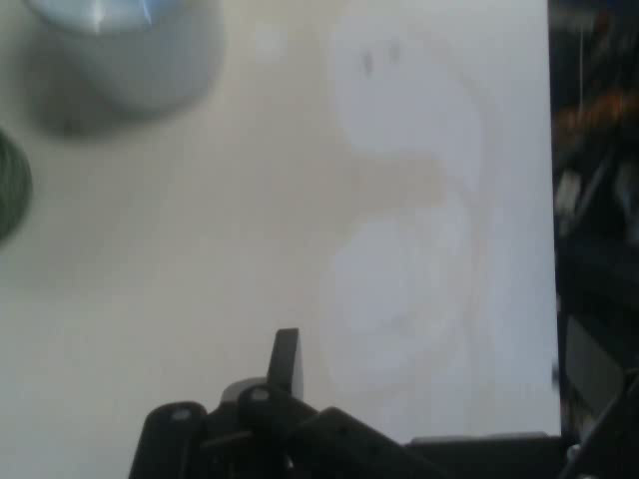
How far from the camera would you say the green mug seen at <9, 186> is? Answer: roughly 34.1 cm
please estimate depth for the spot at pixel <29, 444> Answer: roughly 34.8 cm
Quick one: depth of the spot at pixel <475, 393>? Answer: roughly 36.9 cm
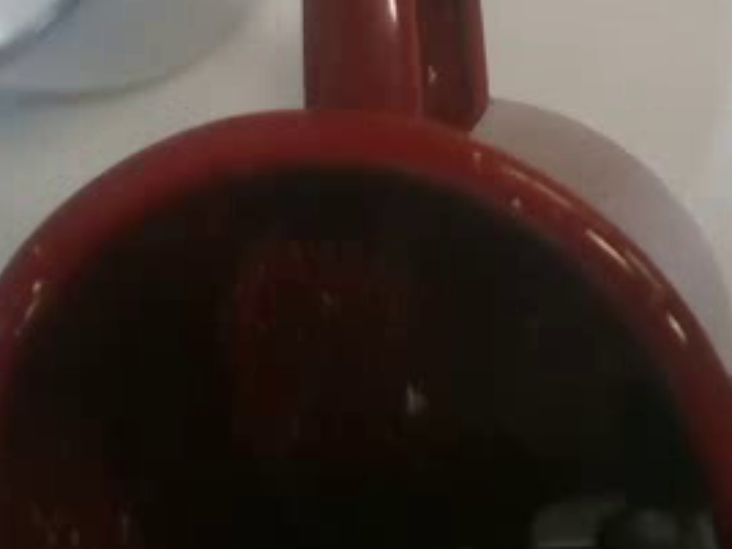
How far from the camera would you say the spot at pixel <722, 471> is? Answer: roughly 15.7 cm
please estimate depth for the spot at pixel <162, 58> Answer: roughly 33.6 cm
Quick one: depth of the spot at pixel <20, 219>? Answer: roughly 37.1 cm
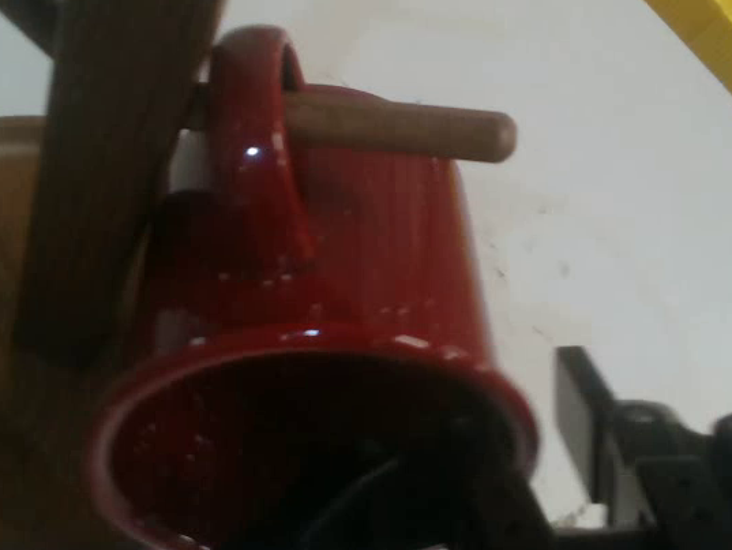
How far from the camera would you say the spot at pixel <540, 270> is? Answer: roughly 37.1 cm
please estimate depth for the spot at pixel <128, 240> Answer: roughly 18.6 cm
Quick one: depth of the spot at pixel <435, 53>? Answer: roughly 40.9 cm
